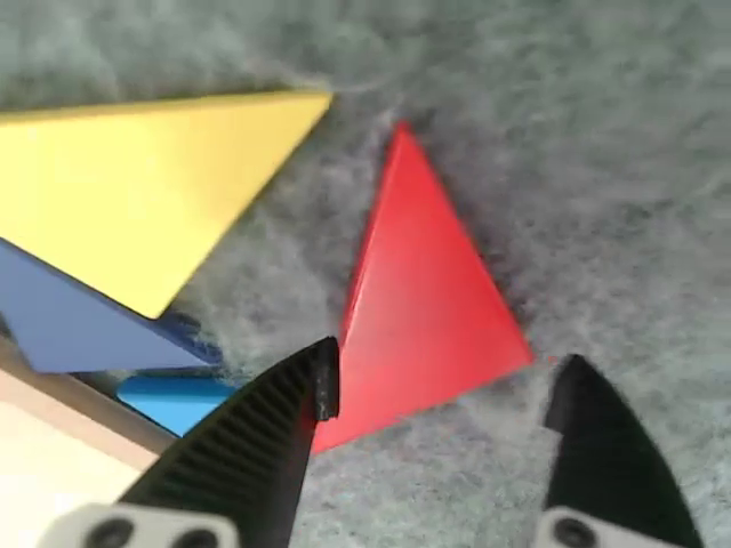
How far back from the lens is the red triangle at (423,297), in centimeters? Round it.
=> 14
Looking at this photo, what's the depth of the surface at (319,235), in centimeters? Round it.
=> 13
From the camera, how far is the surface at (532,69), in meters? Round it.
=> 0.11
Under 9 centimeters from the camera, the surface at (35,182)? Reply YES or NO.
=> NO.
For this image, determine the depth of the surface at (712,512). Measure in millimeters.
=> 184
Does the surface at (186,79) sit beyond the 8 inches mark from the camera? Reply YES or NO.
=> NO.
